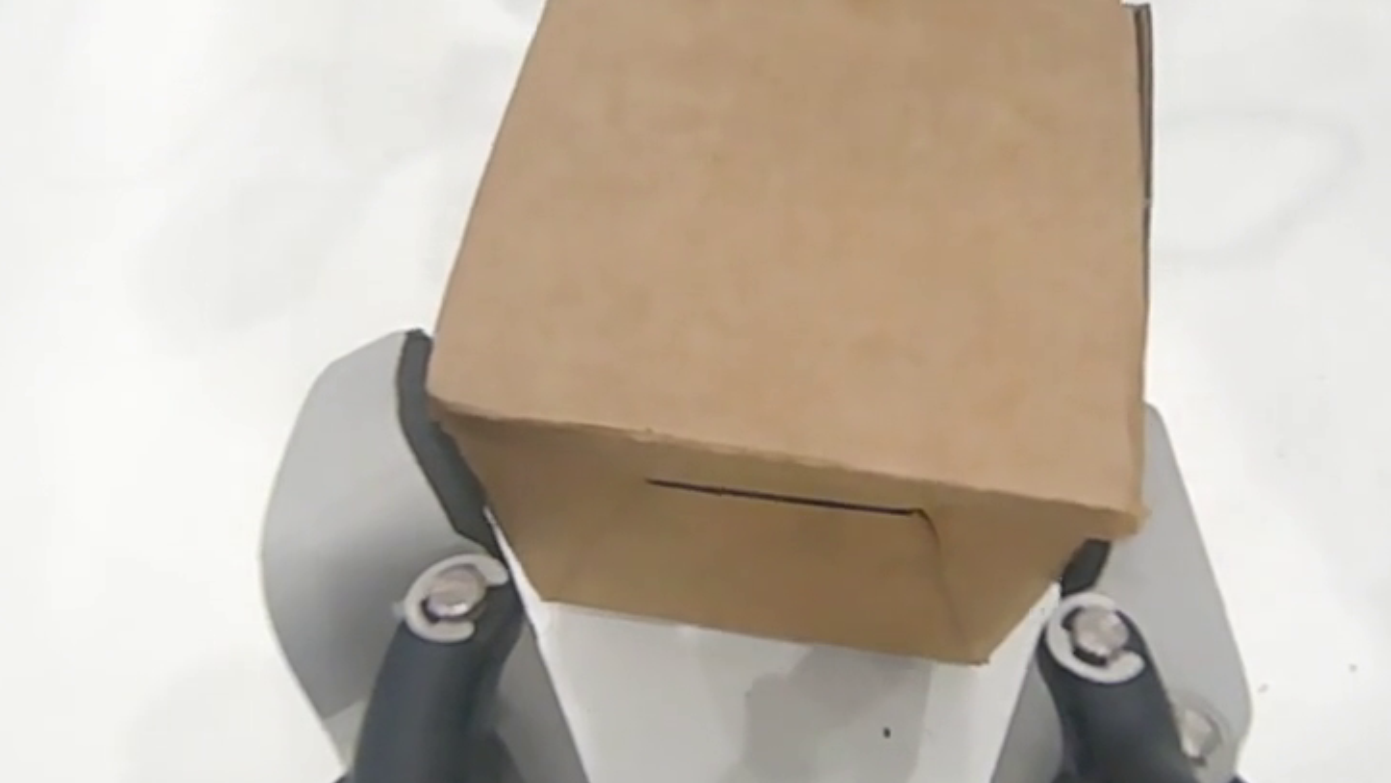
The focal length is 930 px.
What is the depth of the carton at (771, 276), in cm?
10.3
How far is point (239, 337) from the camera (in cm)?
19.8
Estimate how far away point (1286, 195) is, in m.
0.207
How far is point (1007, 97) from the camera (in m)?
0.112
